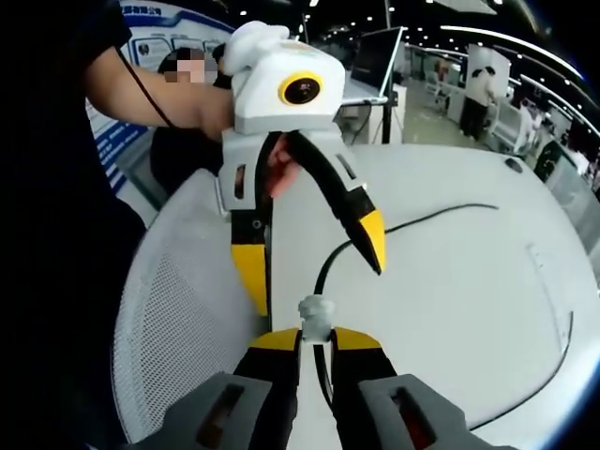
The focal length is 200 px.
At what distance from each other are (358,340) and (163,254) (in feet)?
0.761

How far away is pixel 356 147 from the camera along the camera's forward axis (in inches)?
21.02

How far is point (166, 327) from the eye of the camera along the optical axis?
161 millimetres

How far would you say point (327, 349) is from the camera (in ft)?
0.732

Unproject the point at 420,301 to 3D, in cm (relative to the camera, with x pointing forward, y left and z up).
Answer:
(24.5, -16.3, -10.0)

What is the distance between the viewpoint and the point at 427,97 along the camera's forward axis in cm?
311.7

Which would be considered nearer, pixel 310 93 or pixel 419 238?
pixel 310 93

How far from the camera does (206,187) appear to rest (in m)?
0.267

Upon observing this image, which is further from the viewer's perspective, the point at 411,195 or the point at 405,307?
the point at 411,195

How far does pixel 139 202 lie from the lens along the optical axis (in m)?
0.516

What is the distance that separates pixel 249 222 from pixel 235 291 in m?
0.186

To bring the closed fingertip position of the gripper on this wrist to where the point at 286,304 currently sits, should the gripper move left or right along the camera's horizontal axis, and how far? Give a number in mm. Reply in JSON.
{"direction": "left", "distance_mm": 36}

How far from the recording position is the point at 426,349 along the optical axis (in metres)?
0.199

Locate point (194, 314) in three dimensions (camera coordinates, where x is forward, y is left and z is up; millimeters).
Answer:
(202, 142, -101)

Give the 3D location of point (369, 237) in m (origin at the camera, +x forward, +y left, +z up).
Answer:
(0.138, -0.044, -0.003)

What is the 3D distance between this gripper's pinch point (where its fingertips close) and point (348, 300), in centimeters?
15.1

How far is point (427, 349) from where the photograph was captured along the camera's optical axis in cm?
19.9

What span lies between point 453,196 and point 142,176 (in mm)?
971

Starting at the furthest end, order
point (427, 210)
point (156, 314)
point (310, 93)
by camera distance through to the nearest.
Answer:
1. point (427, 210)
2. point (156, 314)
3. point (310, 93)

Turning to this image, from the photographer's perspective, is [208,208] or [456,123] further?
[456,123]

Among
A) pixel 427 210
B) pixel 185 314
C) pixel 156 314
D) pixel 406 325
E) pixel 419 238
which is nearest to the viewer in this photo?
pixel 156 314

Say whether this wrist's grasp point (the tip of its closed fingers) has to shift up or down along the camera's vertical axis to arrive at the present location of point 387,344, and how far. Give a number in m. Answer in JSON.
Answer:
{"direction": "down", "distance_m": 0.084}

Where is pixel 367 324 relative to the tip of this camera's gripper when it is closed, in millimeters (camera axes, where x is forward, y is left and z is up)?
(112, -74, -61)

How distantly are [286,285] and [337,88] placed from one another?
260 millimetres

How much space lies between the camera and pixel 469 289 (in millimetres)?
238

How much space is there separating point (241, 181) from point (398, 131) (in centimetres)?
206.2

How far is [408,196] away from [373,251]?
0.310m
